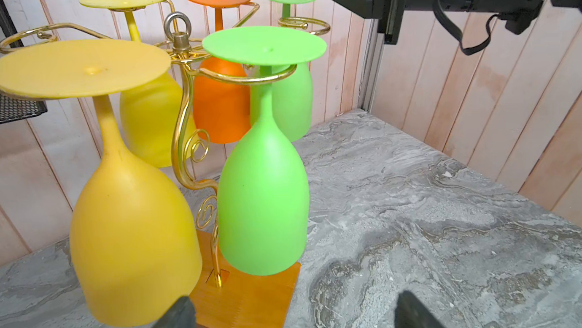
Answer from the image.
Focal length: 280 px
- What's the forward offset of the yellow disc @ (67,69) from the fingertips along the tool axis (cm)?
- Roughly 7.5 cm.
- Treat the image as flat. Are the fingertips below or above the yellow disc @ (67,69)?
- The fingertips appear below the yellow disc @ (67,69) in the image.
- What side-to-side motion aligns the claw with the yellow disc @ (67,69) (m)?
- Should be 0.109 m left.
